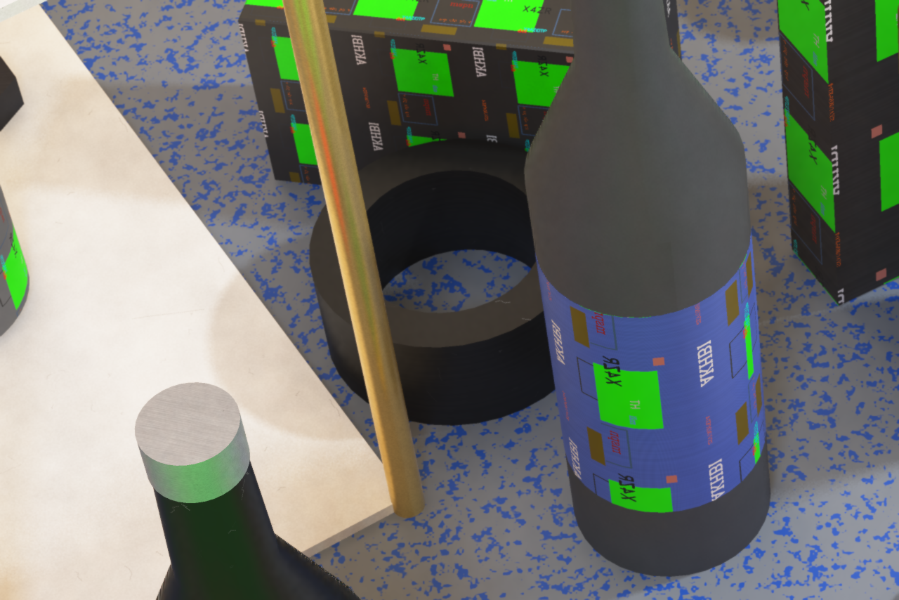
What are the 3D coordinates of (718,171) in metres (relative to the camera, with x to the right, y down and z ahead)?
(0.090, -0.043, 1.098)

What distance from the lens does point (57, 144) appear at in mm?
1419

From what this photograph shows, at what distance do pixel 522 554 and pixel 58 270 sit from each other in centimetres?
25.1

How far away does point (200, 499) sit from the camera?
3.015ft

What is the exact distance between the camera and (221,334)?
1.33m

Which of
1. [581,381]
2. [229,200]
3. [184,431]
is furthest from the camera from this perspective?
[229,200]

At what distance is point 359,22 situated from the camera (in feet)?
4.31

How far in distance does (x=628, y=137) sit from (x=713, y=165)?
0.04m

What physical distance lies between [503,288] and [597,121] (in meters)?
0.27

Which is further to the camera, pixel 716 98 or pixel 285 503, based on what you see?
pixel 716 98

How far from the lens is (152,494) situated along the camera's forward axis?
1.28m

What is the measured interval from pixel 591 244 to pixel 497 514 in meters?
0.20

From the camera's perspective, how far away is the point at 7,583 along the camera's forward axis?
1.26m

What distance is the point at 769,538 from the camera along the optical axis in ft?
4.07

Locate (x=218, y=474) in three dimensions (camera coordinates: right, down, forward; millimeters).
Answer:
(-64, 49, 914)

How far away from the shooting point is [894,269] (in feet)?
4.31

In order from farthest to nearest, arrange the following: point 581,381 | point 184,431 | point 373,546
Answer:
point 373,546, point 581,381, point 184,431

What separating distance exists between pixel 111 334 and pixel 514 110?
189 millimetres

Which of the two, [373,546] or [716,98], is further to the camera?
[716,98]

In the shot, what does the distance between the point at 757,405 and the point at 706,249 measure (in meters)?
0.11

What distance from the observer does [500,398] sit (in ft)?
4.22

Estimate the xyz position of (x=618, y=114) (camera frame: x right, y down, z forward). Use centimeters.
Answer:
(5.6, -6.1, 107.6)

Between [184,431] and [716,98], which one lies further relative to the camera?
[716,98]
